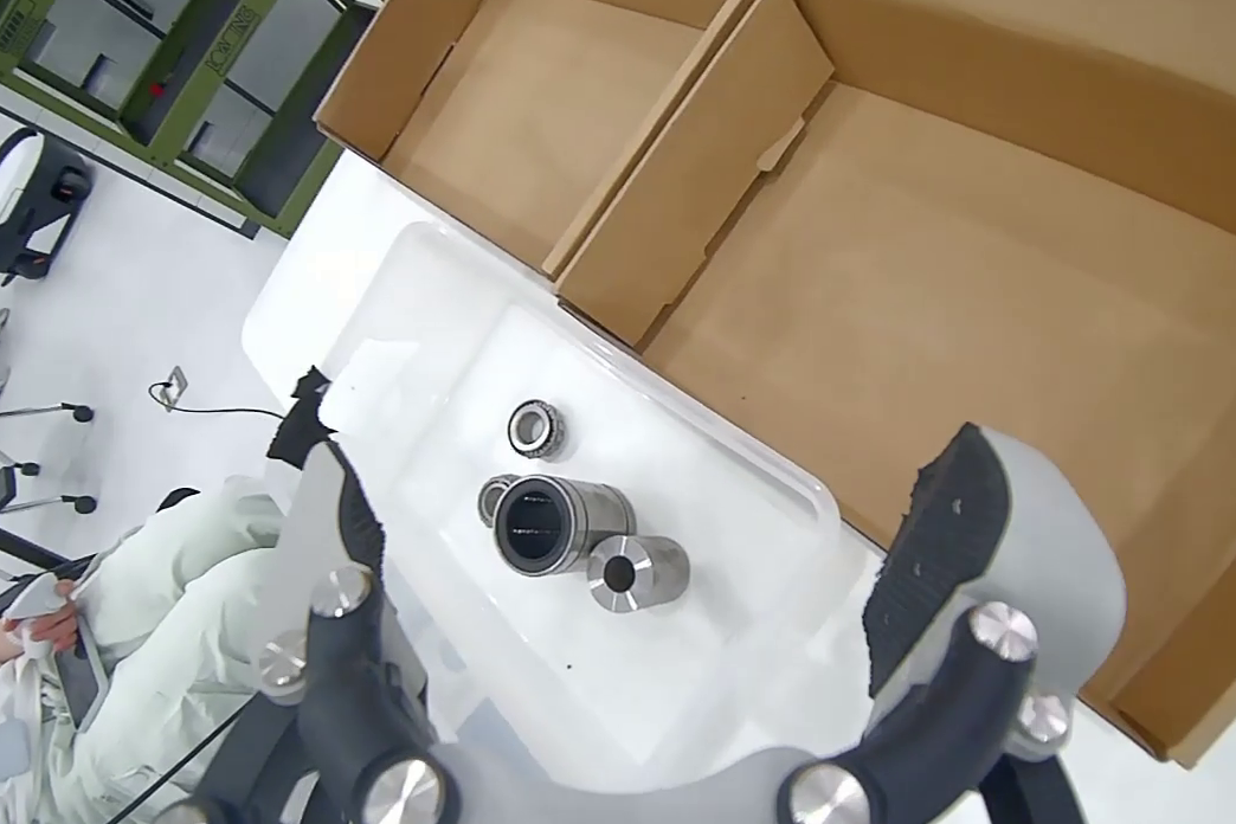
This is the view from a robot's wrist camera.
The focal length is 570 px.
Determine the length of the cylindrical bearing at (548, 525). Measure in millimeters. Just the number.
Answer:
78
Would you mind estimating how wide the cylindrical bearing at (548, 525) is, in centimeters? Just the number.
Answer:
4.4
